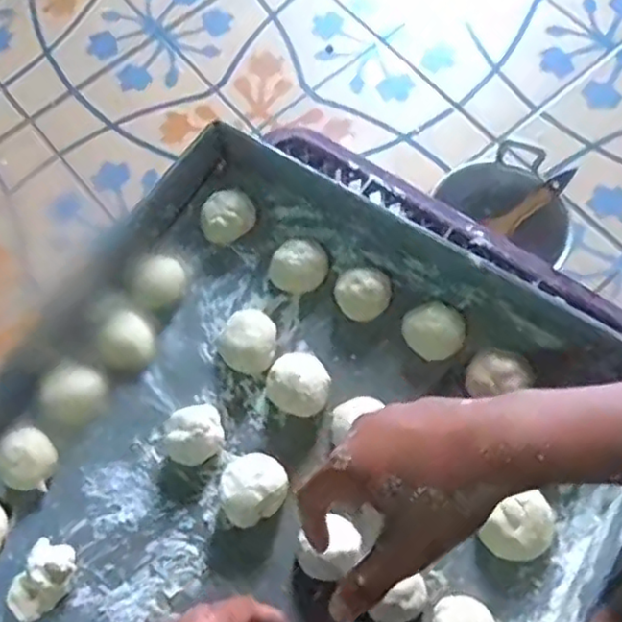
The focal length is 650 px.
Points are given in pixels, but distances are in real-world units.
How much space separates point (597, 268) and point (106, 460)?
2.200 ft

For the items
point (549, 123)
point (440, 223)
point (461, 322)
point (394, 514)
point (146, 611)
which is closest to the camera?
point (394, 514)

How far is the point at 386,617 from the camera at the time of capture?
46.6 cm

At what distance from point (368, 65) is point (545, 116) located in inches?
11.02

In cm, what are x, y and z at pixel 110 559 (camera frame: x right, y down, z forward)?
(-15.3, 19.0, 50.1)

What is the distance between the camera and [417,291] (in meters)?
0.580

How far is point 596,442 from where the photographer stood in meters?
0.297

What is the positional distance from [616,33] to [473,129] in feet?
0.949

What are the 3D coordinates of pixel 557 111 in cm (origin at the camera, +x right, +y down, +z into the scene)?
(36.2, -29.3, 96.3)

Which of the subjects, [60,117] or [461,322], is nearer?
[461,322]

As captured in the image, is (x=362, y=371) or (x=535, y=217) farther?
(x=535, y=217)

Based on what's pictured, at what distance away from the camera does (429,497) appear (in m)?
0.313

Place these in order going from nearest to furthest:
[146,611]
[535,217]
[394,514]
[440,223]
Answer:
[394,514] → [146,611] → [440,223] → [535,217]

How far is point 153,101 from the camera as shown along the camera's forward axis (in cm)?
101.5

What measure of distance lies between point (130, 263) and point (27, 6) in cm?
77.5

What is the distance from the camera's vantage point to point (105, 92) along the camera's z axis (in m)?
1.024

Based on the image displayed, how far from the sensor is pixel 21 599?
0.482 m

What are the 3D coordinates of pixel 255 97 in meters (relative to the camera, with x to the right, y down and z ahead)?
(-0.084, -0.327, 1.001)

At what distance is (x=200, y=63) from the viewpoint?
1032 mm

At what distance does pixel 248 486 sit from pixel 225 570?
0.226 ft

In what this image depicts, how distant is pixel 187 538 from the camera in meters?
0.509

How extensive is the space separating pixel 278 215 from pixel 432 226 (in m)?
0.141

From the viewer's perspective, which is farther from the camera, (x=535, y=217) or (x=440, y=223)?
(x=535, y=217)
